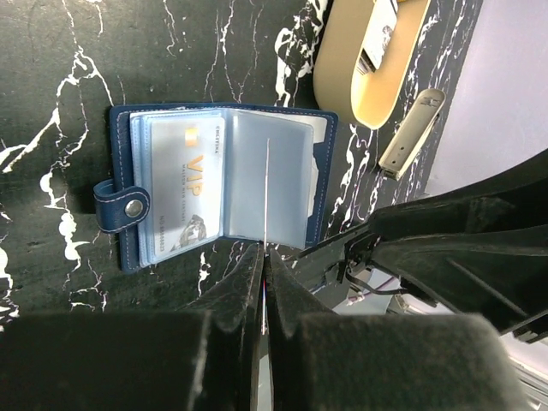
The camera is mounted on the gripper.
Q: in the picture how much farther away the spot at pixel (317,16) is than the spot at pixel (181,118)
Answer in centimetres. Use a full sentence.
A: With the spot at pixel (181,118) set to zero depth, the spot at pixel (317,16) sits at 7.6 centimetres.
